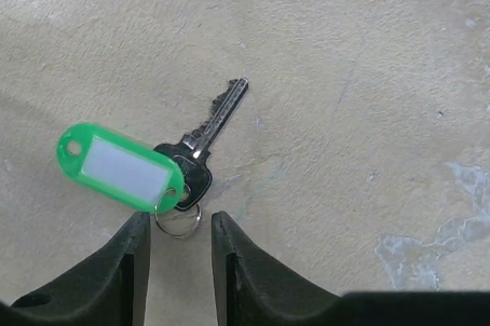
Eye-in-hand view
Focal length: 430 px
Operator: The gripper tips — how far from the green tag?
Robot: 3.5 centimetres
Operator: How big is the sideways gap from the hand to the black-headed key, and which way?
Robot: right 0.3 centimetres
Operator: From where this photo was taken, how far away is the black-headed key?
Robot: 15.4 centimetres
